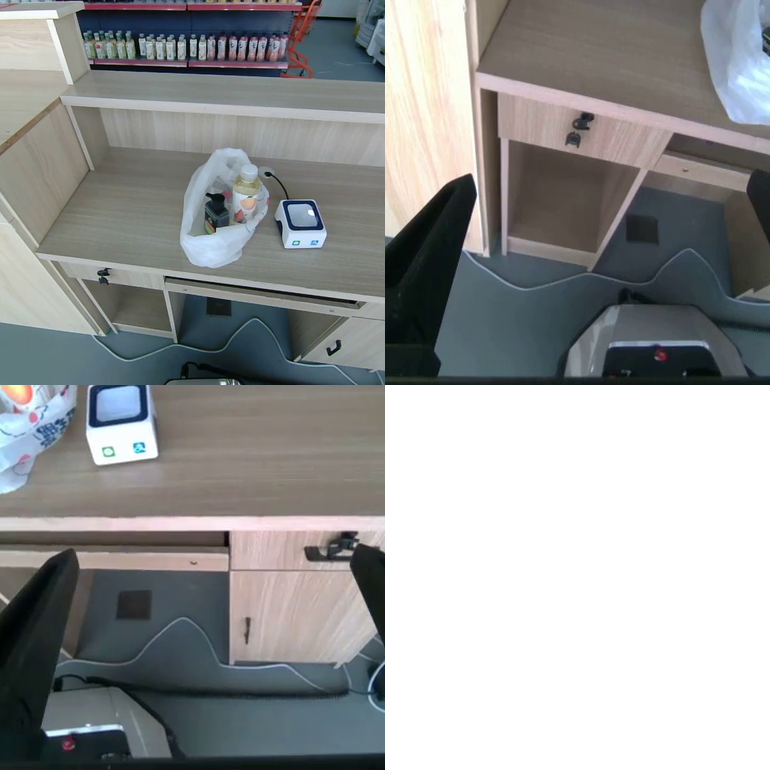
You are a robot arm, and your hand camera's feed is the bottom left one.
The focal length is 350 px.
The scanner at (121, 421) sits 486 mm from the camera.
The spot at (46, 408) has a depth from the camera of 504 mm.
Measured from the camera, the spot at (127, 636) sits behind the spot at (56, 479) by 556 mm.
The z-distance from the camera to the spot at (80, 624) is 1113 mm.
For the spot at (3, 487) versus the spot at (300, 408), closer to the camera is the spot at (3, 487).
Measured point to point, the scanner at (121, 421) and the spot at (127, 636) are 718 mm apart.
From the look of it, the spot at (135, 401) is 503 mm from the camera.
